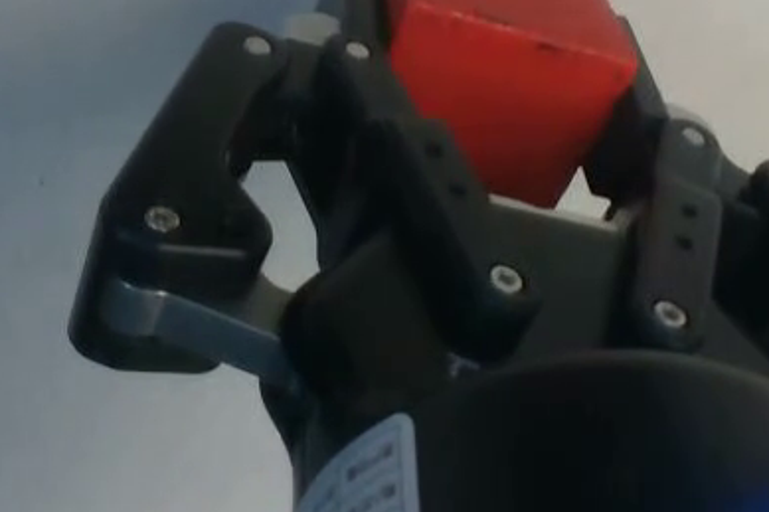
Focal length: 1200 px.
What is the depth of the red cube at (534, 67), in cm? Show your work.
True size ~ 4.2 cm
Endpoints: (387, 19), (622, 97)
Size in the image = sqrt((622 - 387)**2 + (97 - 19)**2) = 248 px
Distance from the camera = focal length * true size / size in the image = 1200 * 4.2 / 248 = 20.3 cm
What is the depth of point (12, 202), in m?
0.353
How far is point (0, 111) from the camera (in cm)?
33.5
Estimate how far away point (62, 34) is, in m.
0.324
